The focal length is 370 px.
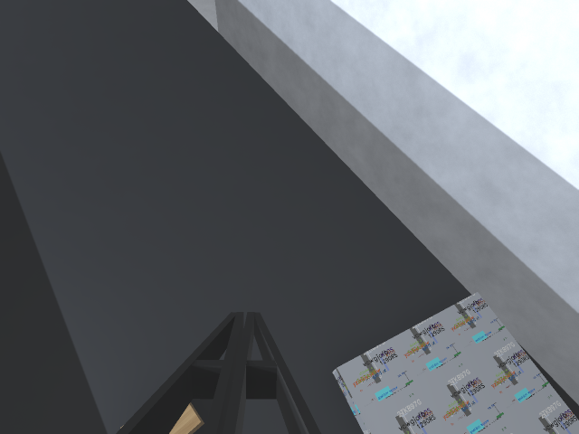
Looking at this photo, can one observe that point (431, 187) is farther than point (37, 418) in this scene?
Yes

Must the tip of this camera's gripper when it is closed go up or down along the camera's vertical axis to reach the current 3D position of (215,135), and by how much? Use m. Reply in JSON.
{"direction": "up", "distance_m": 0.132}

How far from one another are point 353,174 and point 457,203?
9.00 inches

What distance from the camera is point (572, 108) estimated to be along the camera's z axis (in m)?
0.372

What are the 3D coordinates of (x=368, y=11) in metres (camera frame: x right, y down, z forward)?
(0.115, -0.299, 0.533)

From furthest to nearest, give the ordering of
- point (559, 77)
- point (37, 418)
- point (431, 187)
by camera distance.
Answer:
point (431, 187), point (559, 77), point (37, 418)

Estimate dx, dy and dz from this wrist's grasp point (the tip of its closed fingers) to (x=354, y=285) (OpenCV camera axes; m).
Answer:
(0.076, 0.034, 0.242)

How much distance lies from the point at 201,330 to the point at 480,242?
0.442m

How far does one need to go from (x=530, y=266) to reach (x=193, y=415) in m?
0.470

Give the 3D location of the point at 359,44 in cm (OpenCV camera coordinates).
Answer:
(11.1, -27.2, 57.9)

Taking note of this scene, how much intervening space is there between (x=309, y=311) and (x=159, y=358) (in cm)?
13.5

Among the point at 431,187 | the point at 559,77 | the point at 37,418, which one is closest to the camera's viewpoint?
the point at 37,418

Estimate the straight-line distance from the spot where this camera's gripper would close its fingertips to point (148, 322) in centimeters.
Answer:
24.6

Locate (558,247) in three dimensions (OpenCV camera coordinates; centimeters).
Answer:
(33.3, 3.8, 45.5)

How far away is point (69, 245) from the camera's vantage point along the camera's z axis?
358 mm

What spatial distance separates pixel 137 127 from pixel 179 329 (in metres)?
0.258

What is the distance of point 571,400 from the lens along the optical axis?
1.014ft

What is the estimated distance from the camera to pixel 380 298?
1.140 feet

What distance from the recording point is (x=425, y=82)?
1.665 ft

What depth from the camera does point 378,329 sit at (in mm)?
332

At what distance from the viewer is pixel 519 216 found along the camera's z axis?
0.481 metres

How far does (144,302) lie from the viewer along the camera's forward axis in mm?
332

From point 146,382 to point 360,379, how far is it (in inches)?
6.79

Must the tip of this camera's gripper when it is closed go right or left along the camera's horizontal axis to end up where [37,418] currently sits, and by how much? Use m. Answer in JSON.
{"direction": "left", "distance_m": 0.179}

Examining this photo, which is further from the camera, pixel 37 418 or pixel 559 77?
pixel 559 77

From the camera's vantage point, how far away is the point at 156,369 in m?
0.303

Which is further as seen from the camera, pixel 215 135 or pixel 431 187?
pixel 431 187
